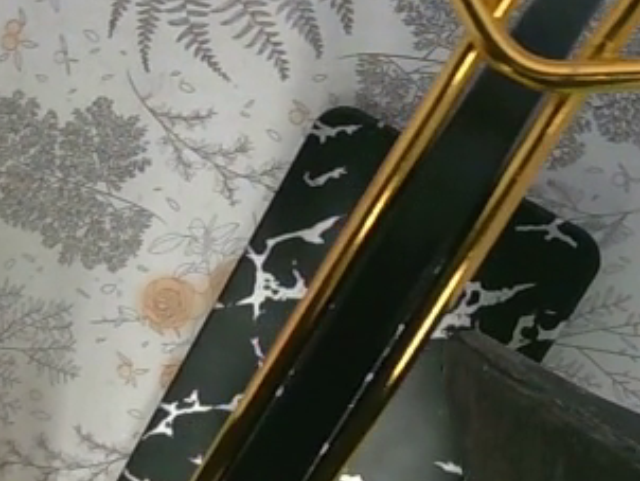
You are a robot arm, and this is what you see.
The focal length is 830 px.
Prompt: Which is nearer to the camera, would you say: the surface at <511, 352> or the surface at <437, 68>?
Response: the surface at <511, 352>

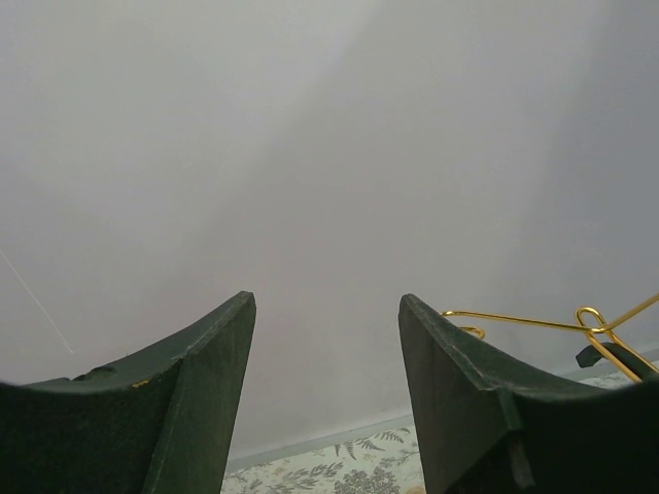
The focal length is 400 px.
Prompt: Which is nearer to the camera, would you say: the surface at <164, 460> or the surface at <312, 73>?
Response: the surface at <164, 460>

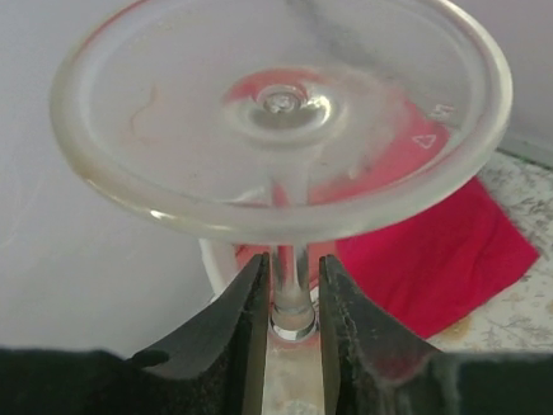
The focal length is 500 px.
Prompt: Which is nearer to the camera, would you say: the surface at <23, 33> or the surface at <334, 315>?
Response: the surface at <334, 315>

